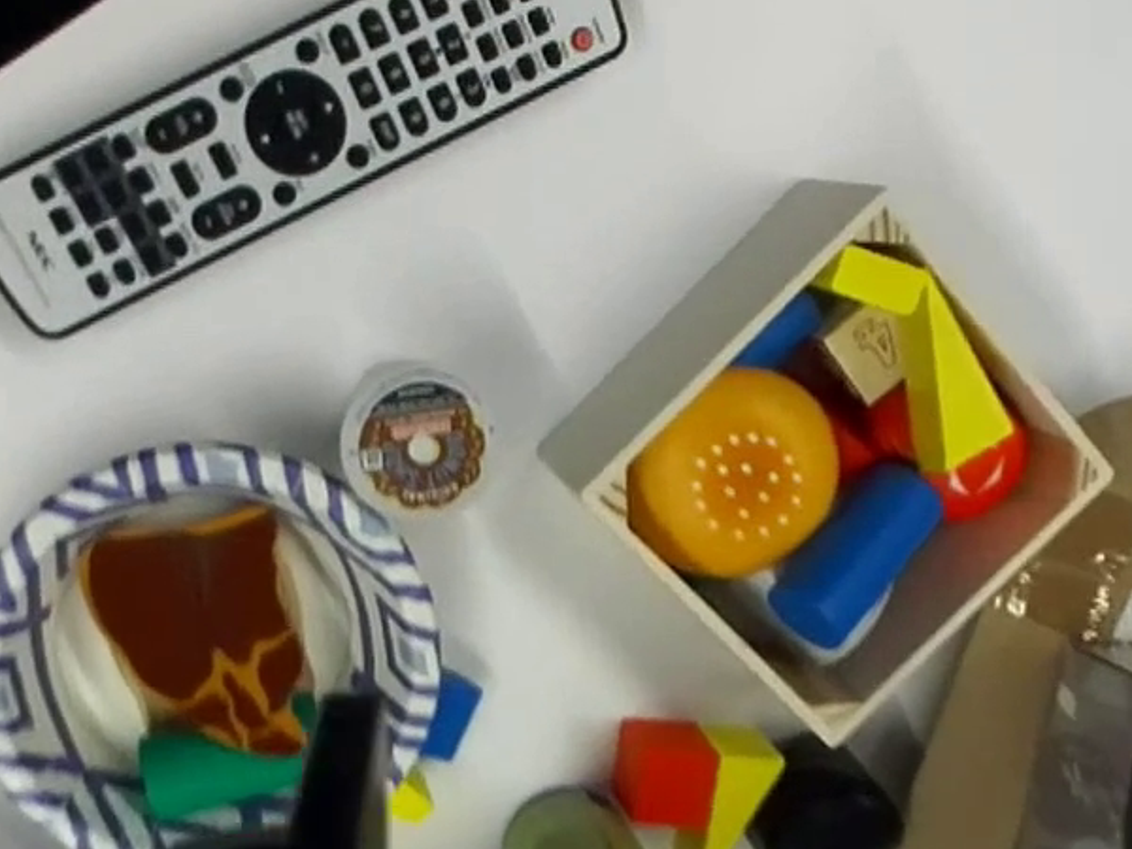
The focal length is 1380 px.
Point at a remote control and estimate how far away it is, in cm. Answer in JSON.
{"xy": [127, 206], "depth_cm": 41.1}
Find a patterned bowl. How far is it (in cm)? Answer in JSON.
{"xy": [51, 700], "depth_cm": 42.1}
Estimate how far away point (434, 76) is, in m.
0.429
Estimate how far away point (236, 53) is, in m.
0.418
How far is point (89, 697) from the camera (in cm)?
42.3
